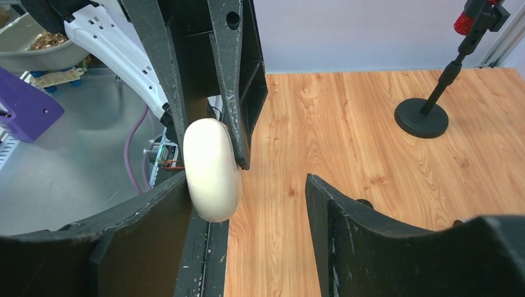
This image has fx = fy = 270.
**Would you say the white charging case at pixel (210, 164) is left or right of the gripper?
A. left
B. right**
A. left

